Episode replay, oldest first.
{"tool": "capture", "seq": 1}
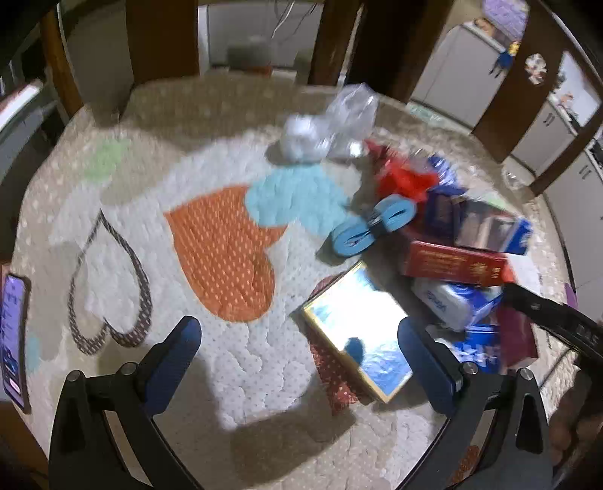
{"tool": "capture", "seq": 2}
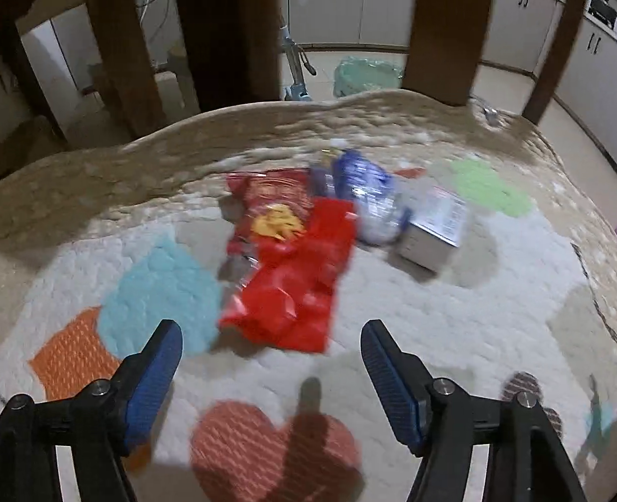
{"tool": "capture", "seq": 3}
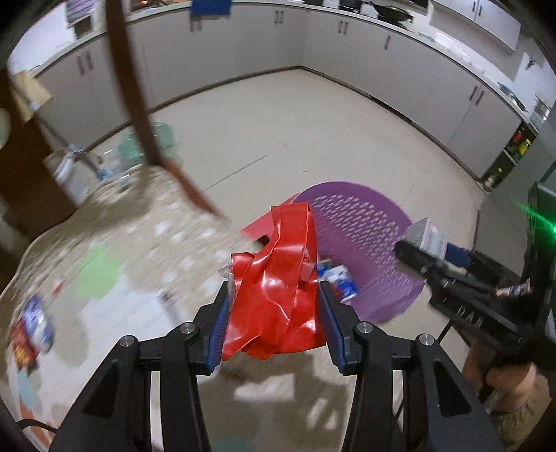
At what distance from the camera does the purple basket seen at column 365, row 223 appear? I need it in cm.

Maybe 35.7 cm.

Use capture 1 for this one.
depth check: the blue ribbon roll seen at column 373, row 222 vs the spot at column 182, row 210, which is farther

My answer is the spot at column 182, row 210.

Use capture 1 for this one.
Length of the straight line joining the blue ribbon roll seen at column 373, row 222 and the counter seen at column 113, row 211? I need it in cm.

Around 23.2 cm.

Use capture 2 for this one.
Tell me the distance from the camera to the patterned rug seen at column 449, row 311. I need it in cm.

It's roughly 19.0 cm from the lens.

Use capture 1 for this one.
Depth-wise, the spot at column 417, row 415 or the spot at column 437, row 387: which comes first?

That would be the spot at column 437, row 387.

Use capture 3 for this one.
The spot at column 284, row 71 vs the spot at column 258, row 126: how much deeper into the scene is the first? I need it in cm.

Looks like 61.1 cm.

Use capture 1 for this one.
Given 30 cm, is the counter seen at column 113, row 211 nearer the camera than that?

yes

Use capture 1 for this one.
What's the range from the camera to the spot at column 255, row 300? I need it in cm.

Somewhere near 15.4 cm.

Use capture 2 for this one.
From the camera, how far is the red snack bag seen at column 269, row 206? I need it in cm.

18.8 cm or so.

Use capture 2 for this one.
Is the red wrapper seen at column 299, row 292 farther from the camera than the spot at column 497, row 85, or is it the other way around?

It's the spot at column 497, row 85.

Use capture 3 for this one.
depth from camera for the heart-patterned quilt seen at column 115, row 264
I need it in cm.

20.7 cm, roughly.

